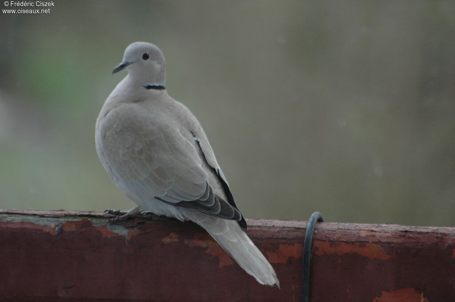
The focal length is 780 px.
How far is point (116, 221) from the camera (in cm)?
71.9
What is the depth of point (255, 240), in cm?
71.1
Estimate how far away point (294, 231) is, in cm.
69.2
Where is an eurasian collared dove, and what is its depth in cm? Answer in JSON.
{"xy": [169, 158], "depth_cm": 83.0}
